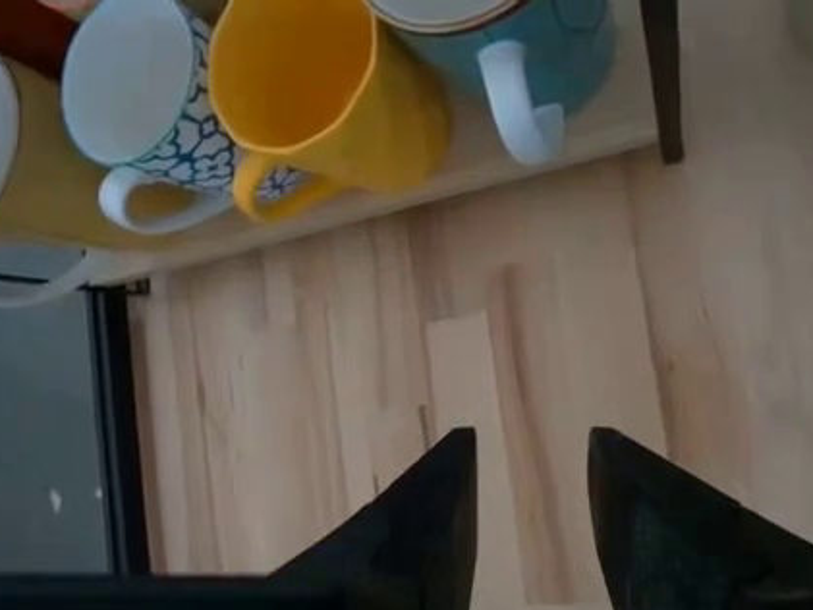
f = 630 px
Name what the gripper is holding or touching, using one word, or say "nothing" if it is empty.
Nothing
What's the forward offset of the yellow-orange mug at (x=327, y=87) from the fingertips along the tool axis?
About 251 mm along the axis.
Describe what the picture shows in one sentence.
Several colourful mugs sit on a small wooden shelf above a light wood surface, with the dark fingers of an open gripper in the foreground.
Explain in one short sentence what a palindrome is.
A palindrome is a word or phrase that reads the same forwards and backwards.
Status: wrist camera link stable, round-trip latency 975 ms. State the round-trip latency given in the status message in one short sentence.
The round-trip latency is 975 ms.
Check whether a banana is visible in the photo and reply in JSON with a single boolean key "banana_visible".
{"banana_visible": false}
